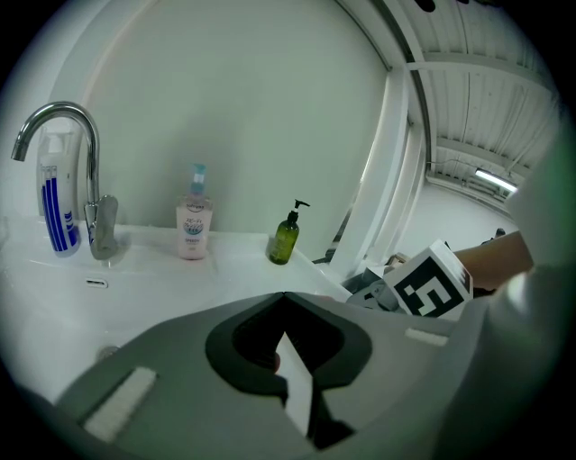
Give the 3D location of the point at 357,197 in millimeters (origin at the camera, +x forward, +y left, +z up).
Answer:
(1079, -595, 276)

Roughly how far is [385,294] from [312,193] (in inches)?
27.26

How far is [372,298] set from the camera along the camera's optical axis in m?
0.16

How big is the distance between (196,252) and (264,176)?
416 mm

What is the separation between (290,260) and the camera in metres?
0.41

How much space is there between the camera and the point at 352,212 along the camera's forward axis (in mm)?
1115

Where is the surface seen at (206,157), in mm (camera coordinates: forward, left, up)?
(386, 274, 245)

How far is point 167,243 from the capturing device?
24.0 centimetres

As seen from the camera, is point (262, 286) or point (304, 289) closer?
point (262, 286)

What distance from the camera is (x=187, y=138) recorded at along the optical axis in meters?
0.32

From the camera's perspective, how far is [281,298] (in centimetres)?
9.5

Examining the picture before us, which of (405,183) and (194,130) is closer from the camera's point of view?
(194,130)

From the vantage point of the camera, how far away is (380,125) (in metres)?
0.88

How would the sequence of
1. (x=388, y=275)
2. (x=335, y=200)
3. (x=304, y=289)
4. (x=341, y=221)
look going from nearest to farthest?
(x=388, y=275)
(x=304, y=289)
(x=335, y=200)
(x=341, y=221)

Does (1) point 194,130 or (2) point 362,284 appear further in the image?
(2) point 362,284

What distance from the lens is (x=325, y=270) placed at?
1.14 meters

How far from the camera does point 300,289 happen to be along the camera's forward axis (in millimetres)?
316

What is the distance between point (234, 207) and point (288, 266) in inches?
12.93

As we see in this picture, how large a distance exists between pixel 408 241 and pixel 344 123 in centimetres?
300.7

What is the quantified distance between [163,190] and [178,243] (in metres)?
0.27

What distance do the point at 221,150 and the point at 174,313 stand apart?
482 millimetres

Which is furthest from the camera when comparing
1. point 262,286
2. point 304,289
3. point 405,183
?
point 405,183

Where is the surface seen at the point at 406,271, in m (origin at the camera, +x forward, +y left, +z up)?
(0.108, -0.117, -0.041)
